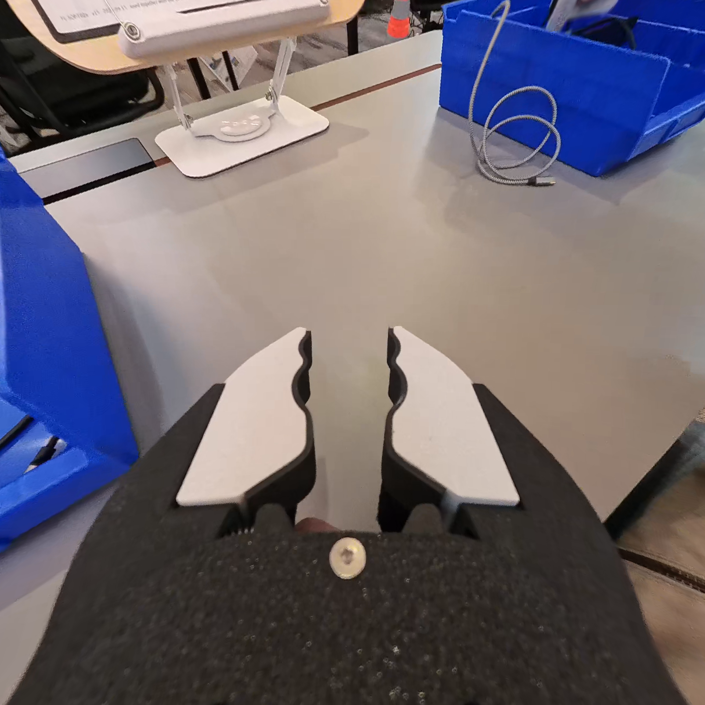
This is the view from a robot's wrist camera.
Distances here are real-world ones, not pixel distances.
From the spot at pixel (343, 123) to the spot at pixel (620, 208) it is 375 mm.
Along the optical axis, the spot at pixel (343, 123) is offset behind the spot at pixel (327, 304) by 182 mm.
The distance between the camera and the spot at pixel (185, 224) comes out to 331 mm.
Measured from the camera, the spot at pixel (394, 275) is 275 mm away.
The z-distance from the camera to the spot at pixel (360, 460) is 190 mm.
Measured from the camera, the spot at pixel (620, 208) is 307 mm away.
The estimated depth of the spot at pixel (0, 634) from the camera is 153 mm.
Taking depth into account, the spot at pixel (0, 634) and the spot at pixel (185, 224) are 340 mm apart.
